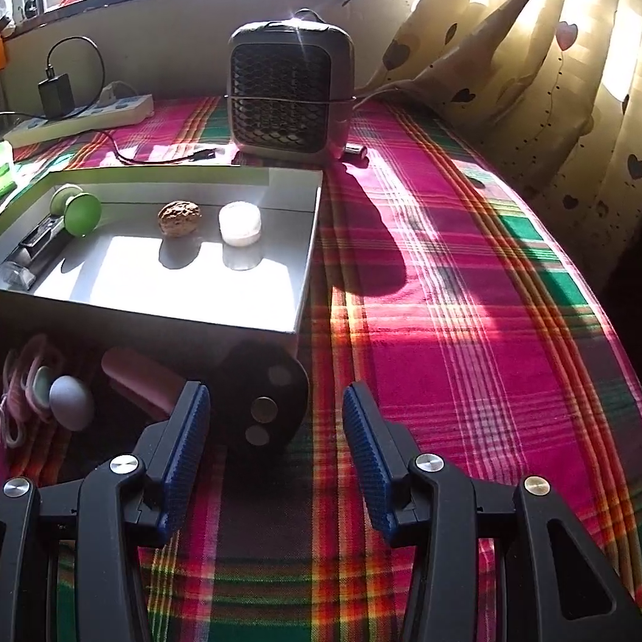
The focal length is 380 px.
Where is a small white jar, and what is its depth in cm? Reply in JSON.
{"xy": [240, 223], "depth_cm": 23.7}
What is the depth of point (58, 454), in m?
0.144
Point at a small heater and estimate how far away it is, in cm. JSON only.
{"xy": [291, 84], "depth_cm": 28.0}
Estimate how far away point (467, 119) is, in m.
0.498
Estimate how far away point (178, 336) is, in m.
0.162
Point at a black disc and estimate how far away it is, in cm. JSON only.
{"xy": [263, 398], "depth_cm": 14.1}
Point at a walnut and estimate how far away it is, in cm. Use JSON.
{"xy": [179, 218], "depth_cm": 23.6}
